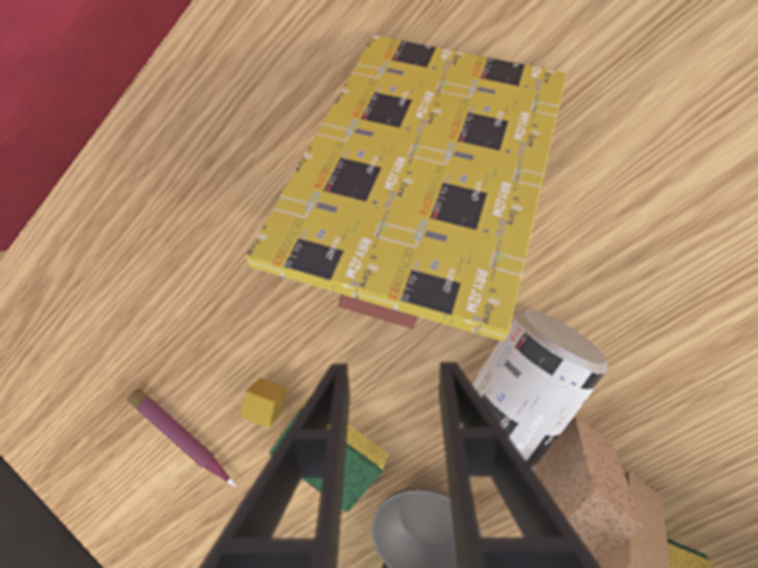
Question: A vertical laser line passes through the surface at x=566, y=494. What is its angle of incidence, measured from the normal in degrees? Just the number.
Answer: 90

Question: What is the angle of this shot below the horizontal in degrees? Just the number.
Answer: 70

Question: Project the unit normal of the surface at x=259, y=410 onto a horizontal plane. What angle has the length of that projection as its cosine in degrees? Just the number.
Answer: 90

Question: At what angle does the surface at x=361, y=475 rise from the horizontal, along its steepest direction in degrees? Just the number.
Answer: 0

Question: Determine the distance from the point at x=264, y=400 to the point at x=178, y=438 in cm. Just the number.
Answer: 12.6

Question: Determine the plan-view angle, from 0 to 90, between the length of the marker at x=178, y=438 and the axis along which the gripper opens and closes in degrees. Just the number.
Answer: 41

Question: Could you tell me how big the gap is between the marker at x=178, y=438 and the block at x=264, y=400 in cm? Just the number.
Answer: 8.0

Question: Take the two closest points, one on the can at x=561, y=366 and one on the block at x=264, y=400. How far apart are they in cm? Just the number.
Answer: 16.2

